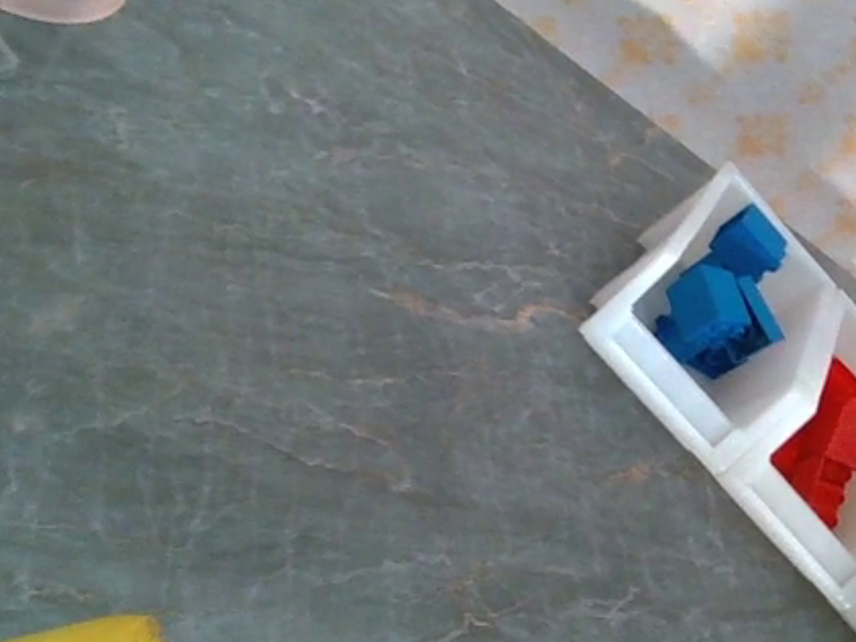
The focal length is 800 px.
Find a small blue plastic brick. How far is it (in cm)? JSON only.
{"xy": [749, 247], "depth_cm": 53.5}
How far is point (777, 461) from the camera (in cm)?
53.9
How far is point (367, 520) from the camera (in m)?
0.35
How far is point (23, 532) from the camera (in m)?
0.27
